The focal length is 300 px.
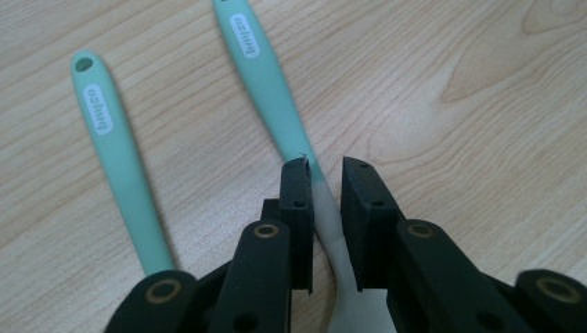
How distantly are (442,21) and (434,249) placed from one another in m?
0.123

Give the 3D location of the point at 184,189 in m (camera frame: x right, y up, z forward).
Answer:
(-0.043, -0.009, 0.118)

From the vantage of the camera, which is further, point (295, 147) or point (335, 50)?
point (335, 50)

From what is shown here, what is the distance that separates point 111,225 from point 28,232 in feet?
0.103

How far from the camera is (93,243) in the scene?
112mm

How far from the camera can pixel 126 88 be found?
0.431ft

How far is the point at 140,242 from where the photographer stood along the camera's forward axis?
0.108 m

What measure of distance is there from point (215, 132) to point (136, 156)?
32 millimetres

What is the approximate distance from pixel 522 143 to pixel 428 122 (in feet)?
0.128

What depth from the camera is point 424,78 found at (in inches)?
5.20

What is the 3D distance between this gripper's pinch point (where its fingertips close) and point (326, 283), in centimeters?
3.5

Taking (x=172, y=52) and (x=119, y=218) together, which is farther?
(x=172, y=52)

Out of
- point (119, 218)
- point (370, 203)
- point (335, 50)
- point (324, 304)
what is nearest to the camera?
point (370, 203)

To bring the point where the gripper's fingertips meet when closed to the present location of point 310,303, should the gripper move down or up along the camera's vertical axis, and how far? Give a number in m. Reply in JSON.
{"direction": "down", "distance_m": 0.038}

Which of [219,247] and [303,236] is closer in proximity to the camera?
[303,236]

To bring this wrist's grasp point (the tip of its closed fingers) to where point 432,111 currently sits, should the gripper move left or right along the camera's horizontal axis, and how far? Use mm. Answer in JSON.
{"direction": "right", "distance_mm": 49}

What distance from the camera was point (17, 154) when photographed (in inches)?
4.82

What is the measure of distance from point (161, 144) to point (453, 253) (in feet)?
0.362

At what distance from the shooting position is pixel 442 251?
0.061m

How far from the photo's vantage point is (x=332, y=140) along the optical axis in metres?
0.124

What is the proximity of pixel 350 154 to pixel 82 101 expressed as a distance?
0.112m

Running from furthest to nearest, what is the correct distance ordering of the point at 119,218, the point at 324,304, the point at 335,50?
1. the point at 335,50
2. the point at 119,218
3. the point at 324,304

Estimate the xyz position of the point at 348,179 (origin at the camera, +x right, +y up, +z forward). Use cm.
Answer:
(1.6, -0.4, 8.9)

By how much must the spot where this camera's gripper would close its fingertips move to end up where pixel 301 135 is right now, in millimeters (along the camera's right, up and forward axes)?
(-7, 19, 2)

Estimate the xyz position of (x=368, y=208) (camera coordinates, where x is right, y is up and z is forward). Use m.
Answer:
(0.018, -0.010, 0.072)

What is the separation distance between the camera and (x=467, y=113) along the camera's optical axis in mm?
127

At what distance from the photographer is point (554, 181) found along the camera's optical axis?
0.118m
